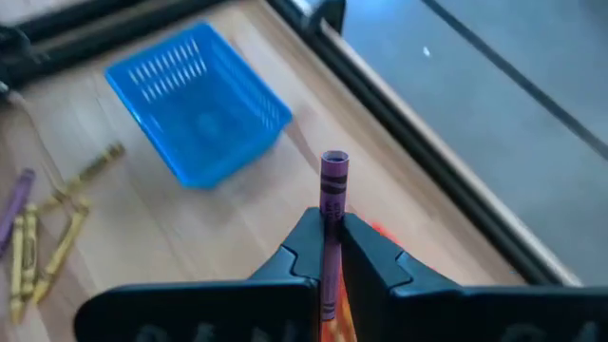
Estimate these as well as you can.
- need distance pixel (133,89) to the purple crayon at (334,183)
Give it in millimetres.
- approximately 298 mm
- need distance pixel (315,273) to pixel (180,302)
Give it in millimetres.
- approximately 34 mm
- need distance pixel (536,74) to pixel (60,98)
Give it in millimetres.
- approximately 1912 mm
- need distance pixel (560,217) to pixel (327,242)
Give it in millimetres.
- approximately 1533 mm
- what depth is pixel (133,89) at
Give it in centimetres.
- approximately 31.2 cm
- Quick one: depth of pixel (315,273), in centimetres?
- approximately 6.5 cm
